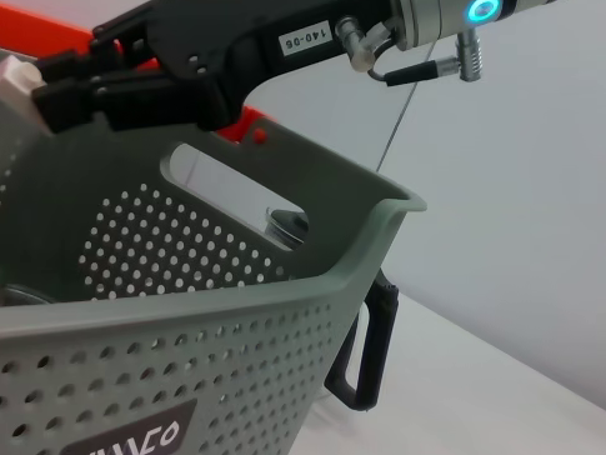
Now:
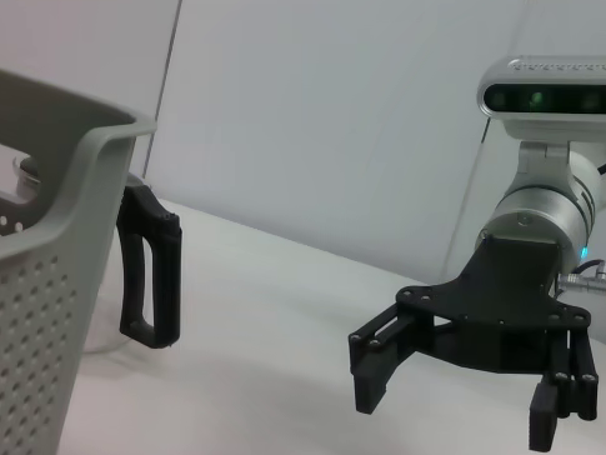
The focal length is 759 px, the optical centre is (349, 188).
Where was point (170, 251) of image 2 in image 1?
[385, 320]
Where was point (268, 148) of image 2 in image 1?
[467, 239]
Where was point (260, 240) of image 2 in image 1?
[444, 328]
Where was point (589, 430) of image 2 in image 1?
out of view
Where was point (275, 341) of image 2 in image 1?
[456, 432]
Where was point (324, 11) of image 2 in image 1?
[549, 119]
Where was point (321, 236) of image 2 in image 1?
[504, 338]
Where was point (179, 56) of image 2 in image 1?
[401, 139]
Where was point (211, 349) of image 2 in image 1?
[397, 424]
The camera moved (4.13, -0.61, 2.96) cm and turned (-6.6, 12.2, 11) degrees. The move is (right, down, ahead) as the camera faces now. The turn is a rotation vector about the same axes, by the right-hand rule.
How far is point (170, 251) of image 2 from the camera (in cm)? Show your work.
In image 1: (385, 320)
Lens distortion: small
Corrected for the turn = (385, 320) rotated by (6.6, -12.2, -11) degrees = (240, 239)
Disparity in x = 240 - 170 = 70 px
Pixels from centre = 240 - 349 = -109 px
Depth = (focal length * move right - pixels from centre * move ahead) / disparity = (759 * 4.13 - (-109) * 2.96) / 70 = (3134.67 - (-322.64)) / 70 = 3457.31 / 70 = 49.4 cm
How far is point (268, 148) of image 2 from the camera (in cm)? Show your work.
In image 1: (467, 239)
Lens distortion: small
Corrected for the turn = (467, 239) rotated by (6.6, -12.2, -11) degrees = (304, 144)
Disparity in x = 304 - 268 = 36 px
Pixels from centre = 304 - 349 = -45 px
Depth = (focal length * move right - pixels from centre * move ahead) / disparity = (759 * 4.13 - (-45) * 2.96) / 36 = (3134.67 - (-133.2)) / 36 = 3267.87 / 36 = 90.8 cm
